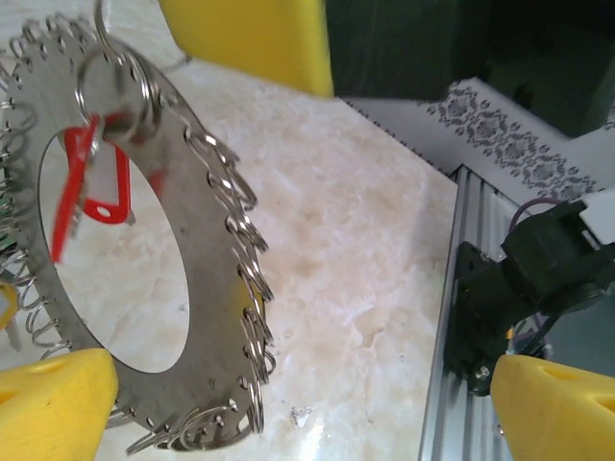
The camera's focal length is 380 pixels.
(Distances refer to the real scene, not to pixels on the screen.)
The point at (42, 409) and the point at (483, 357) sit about 0.39 m from each other.
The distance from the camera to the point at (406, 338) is 0.36 m.
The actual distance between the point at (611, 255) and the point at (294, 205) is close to 0.28 m.
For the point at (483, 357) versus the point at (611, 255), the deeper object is the point at (483, 357).
